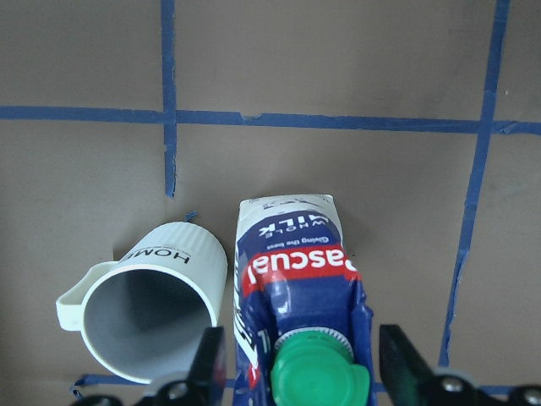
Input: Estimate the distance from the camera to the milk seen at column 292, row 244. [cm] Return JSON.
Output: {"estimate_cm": 16.9}
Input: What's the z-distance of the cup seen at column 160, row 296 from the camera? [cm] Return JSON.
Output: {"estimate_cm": 33.2}
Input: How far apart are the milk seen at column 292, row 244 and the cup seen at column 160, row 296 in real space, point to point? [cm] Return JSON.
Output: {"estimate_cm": 20.3}
